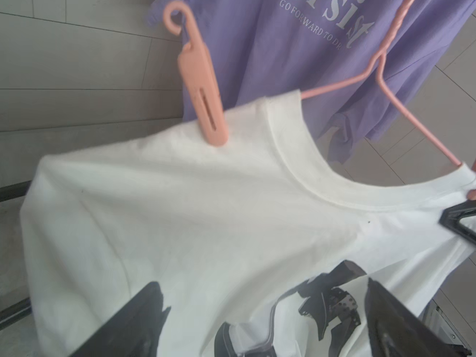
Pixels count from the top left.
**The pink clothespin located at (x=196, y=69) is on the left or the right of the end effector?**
Left.

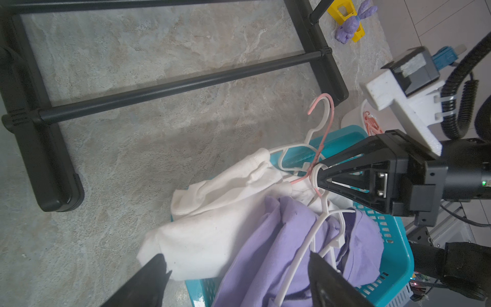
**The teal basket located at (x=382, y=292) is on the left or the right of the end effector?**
Right.

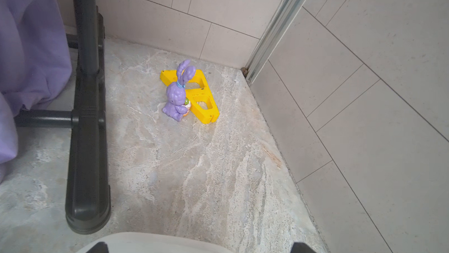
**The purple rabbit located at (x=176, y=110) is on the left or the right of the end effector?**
Left.

